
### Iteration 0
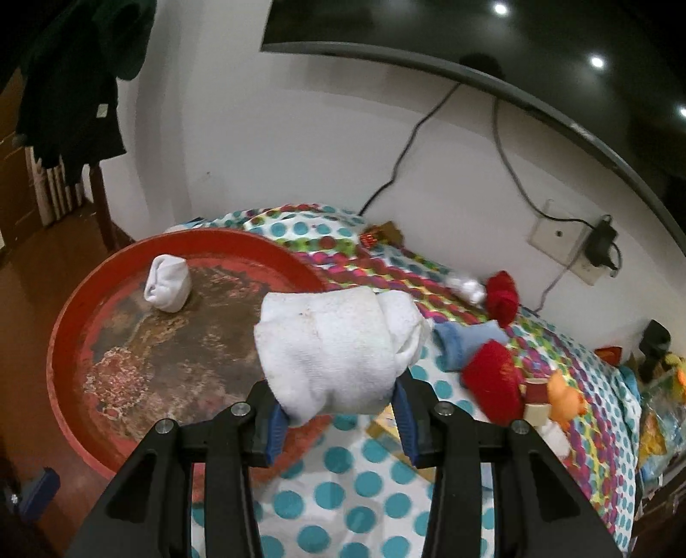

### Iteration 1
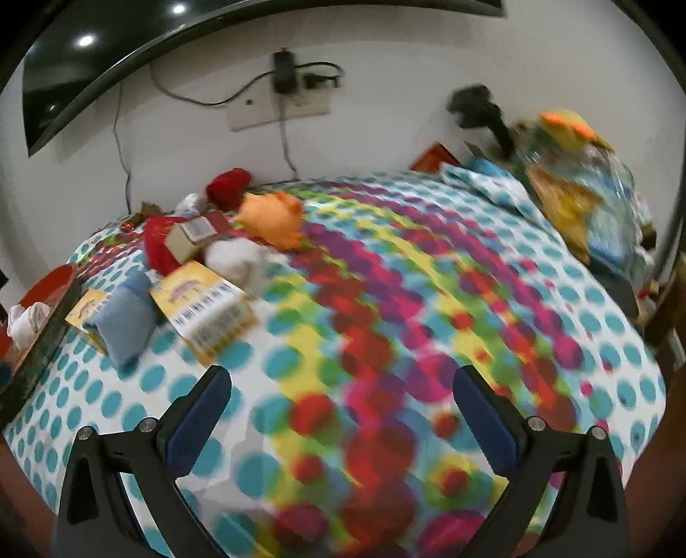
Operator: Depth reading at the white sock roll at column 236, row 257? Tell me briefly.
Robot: Estimated at 18.8cm.
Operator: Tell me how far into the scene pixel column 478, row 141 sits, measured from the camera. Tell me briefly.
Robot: Its depth is about 38.5cm.
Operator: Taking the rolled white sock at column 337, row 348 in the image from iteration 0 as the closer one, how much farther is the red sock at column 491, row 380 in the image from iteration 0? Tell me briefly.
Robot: Roughly 14.1cm farther from the camera.
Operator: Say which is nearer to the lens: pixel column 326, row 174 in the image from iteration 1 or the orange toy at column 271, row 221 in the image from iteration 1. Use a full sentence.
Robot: The orange toy at column 271, row 221 in the image from iteration 1 is nearer the lens.
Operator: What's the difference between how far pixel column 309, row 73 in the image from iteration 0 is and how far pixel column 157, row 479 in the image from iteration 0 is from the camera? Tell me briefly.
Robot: Estimated 32.2cm.
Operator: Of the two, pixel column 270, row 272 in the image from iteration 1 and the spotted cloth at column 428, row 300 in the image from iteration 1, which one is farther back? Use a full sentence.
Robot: Pixel column 270, row 272 in the image from iteration 1 is the farther one.
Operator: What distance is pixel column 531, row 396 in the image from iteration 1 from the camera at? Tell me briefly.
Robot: The depth is 11.3cm.
